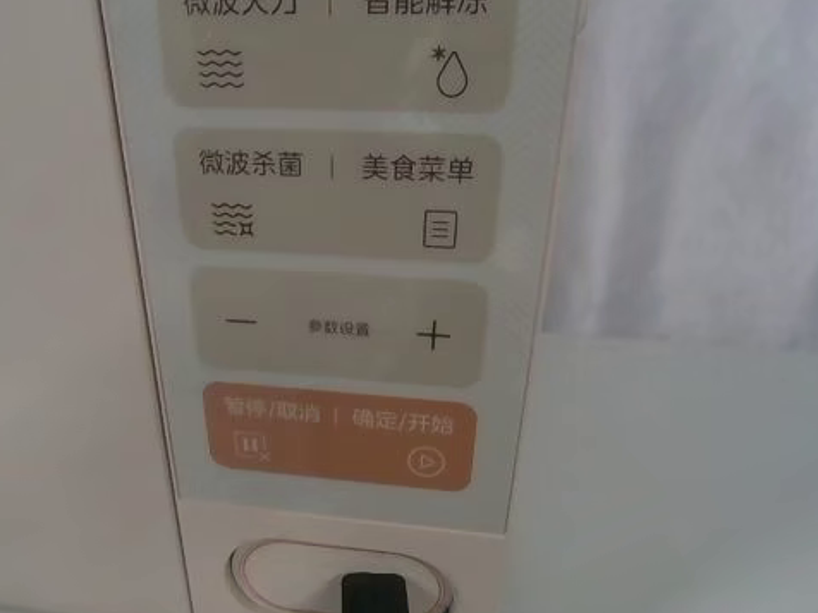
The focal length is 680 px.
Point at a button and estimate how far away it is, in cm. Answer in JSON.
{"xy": [384, 328], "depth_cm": 13.3}
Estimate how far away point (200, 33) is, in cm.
11.3
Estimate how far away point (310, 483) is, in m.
0.16
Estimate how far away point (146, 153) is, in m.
0.12
